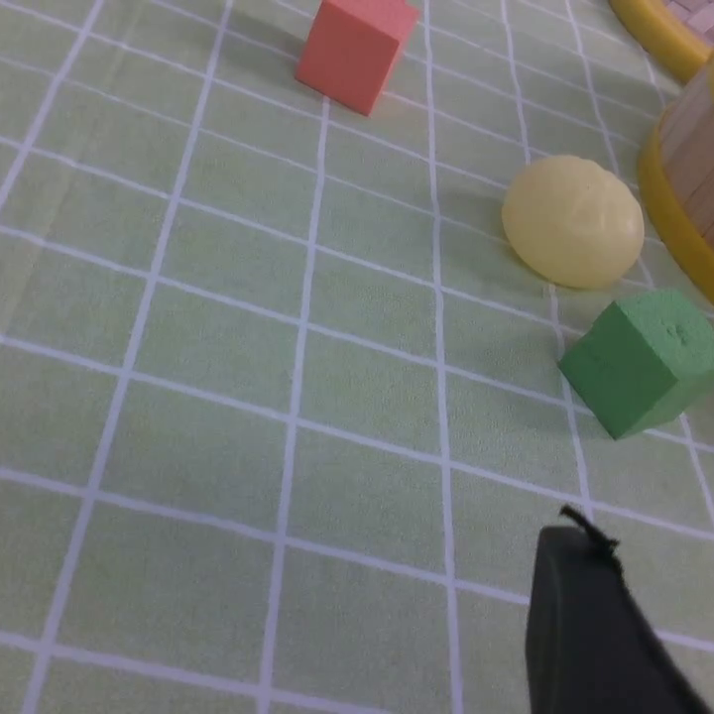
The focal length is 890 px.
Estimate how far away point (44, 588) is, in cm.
19.6
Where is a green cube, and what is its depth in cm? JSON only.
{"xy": [654, 355], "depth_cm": 28.1}
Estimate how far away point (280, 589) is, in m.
0.217
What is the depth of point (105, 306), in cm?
25.3
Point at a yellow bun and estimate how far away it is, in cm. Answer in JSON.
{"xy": [569, 209], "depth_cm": 32.8}
